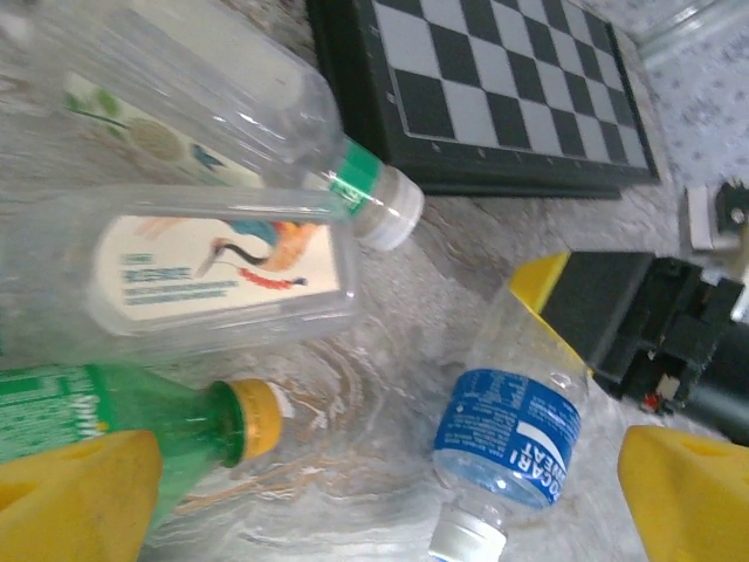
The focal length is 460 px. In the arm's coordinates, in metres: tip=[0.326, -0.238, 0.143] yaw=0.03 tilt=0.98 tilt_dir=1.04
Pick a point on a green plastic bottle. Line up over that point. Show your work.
Green plastic bottle: pixel (225, 424)
Where the gripper would land: (227, 448)
Gap right in the image ≈ -0.002 m
Gap up in the image ≈ 0.008 m
Image right, in the arm's axes = (cos(yaw), sin(yaw)) = (cos(0.03), sin(0.03)) = (1.000, 0.030)
Image up, in the arm's axes = (-sin(yaw), cos(yaw)) = (-0.030, 1.000)
Move = gap right × image right + gap up × image up = -0.002 × (1.000, 0.030) + 0.008 × (-0.030, 1.000) = (-0.002, 0.008) m
Target = tip + move = (0.326, -0.238) + (-0.002, 0.008) = (0.324, -0.230) m
Distance to move = √((-0.002)² + 0.008²) = 0.008 m
Already lined up (within 0.02 m)? 0.008 < 0.02, so yes
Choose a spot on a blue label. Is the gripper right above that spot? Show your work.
Blue label: pixel (503, 418)
Where the gripper would land: (227, 448)
Gap right in the image ≈ 0.117 m
Gap up in the image ≈ 0.012 m
Image right, in the arm's axes = (cos(yaw), sin(yaw)) = (cos(0.03), sin(0.03)) = (1.000, 0.030)
Image up, in the arm's axes = (-sin(yaw), cos(yaw)) = (-0.030, 1.000)
Move = gap right × image right + gap up × image up = 0.117 × (1.000, 0.030) + 0.012 × (-0.030, 1.000) = (0.117, 0.016) m
Target = tip + move = (0.326, -0.238) + (0.117, 0.016) = (0.443, -0.222) m
Distance to move = √(0.117² + 0.016²) = 0.118 m
Lined up (within 0.02 m)? 0.118 ≥ 0.02, so no
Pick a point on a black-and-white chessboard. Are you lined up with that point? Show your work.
Black-and-white chessboard: pixel (482, 96)
Where the gripper would land: (227, 448)
Gap right in the image ≈ 0.137 m
Gap up in the image ≈ 0.214 m
Image right, in the arm's axes = (cos(yaw), sin(yaw)) = (cos(0.03), sin(0.03)) = (1.000, 0.030)
Image up, in the arm's axes = (-sin(yaw), cos(yaw)) = (-0.030, 1.000)
Move = gap right × image right + gap up × image up = 0.137 × (1.000, 0.030) + 0.214 × (-0.030, 1.000) = (0.131, 0.218) m
Target = tip + move = (0.326, -0.238) + (0.131, 0.218) = (0.457, -0.020) m
Distance to move = √(0.131² + 0.218²) = 0.254 m
Lined up (within 0.02 m)? 0.254 ≥ 0.02, so no
